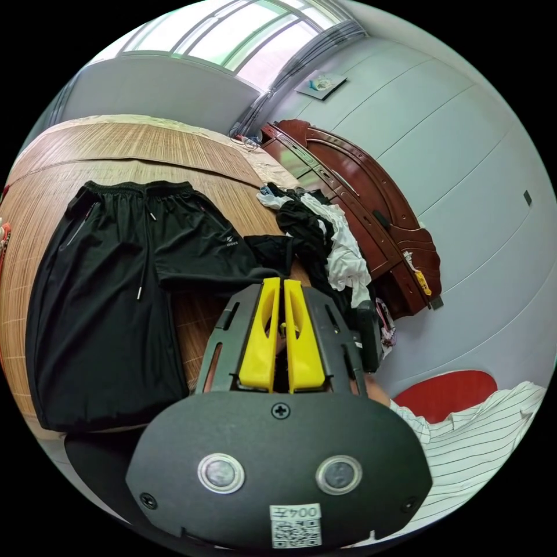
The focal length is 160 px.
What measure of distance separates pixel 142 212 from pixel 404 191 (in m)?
2.593

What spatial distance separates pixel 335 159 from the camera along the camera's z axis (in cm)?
189.9

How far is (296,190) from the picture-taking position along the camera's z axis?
5.476 feet

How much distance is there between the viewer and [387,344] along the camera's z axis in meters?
1.351

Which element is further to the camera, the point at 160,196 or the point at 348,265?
the point at 348,265

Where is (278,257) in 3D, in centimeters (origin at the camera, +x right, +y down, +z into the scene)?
(-1.4, -15.1, 90.3)

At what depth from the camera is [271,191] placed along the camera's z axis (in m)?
1.370

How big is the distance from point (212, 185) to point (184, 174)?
0.715 feet

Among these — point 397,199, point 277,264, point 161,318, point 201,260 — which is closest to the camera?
point 161,318

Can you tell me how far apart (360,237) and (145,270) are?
1.871m

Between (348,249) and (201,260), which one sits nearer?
(201,260)

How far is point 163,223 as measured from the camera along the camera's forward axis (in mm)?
604

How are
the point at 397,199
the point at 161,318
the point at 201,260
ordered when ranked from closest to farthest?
1. the point at 161,318
2. the point at 201,260
3. the point at 397,199

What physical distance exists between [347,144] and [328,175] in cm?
74.1

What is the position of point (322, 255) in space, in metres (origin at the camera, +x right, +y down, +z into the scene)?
(0.293, -0.205, 1.109)

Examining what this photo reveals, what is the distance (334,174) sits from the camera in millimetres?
1786

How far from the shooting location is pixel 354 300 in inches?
46.74

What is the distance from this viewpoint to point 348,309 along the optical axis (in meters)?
1.186

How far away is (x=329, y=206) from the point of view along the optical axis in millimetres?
1659

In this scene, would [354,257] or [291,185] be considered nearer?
[354,257]

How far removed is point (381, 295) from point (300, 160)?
7.142ft

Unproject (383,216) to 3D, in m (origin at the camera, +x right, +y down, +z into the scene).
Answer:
(1.225, -0.823, 1.635)

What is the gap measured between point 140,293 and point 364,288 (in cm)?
137.5
